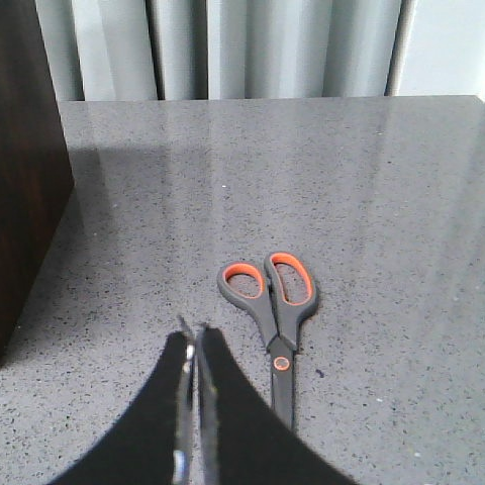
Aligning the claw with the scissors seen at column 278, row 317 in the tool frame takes 65 millimetres right and 118 millimetres down.
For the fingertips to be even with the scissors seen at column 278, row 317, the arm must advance 222 millimetres.
